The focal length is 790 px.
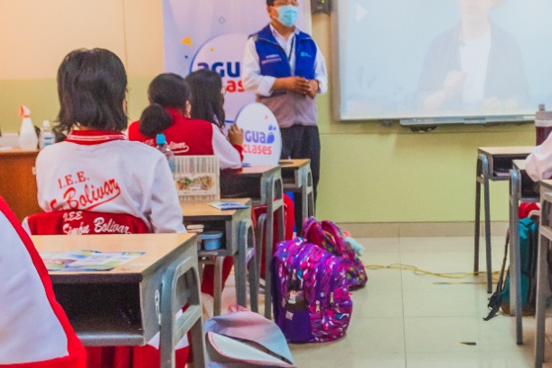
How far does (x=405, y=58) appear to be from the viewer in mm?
5579

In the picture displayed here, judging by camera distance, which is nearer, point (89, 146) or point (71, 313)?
point (71, 313)

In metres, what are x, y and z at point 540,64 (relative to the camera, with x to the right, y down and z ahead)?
(1.87, -0.84, 5.46)

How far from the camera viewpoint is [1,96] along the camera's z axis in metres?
5.99

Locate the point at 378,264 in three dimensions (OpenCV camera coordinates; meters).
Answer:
(0.63, 0.49, 4.82)

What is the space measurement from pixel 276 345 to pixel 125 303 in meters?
1.02

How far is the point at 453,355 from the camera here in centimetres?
303

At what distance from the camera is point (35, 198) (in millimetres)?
4869

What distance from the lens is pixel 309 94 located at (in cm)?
500

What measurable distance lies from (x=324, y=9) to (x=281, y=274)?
2800 millimetres

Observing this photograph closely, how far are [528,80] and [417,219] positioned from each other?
4.16ft

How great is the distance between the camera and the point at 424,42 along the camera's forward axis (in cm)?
556

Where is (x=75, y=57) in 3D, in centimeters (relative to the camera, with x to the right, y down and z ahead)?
(-53, -34, 218)

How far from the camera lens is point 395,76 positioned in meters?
5.61

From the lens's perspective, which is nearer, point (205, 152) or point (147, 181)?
point (147, 181)

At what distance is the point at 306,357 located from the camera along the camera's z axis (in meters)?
3.12

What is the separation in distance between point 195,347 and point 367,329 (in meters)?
1.70

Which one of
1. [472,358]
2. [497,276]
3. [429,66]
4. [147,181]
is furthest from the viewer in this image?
[429,66]

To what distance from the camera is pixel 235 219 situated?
8.59 ft

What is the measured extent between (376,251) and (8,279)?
172 inches

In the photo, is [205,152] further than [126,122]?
Yes

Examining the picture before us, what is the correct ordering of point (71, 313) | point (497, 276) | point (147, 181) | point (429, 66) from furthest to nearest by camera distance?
point (429, 66) → point (497, 276) → point (147, 181) → point (71, 313)

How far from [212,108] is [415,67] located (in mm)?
2464
